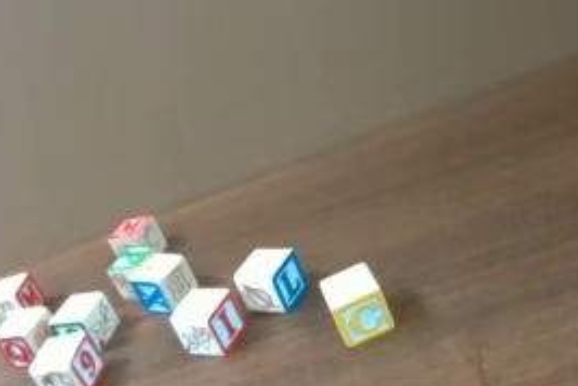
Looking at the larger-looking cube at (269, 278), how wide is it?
4.5 cm.
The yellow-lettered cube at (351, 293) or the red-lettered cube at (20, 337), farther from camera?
The red-lettered cube.
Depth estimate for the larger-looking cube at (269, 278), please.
43.3 cm.
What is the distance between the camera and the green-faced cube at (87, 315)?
47.5 cm.
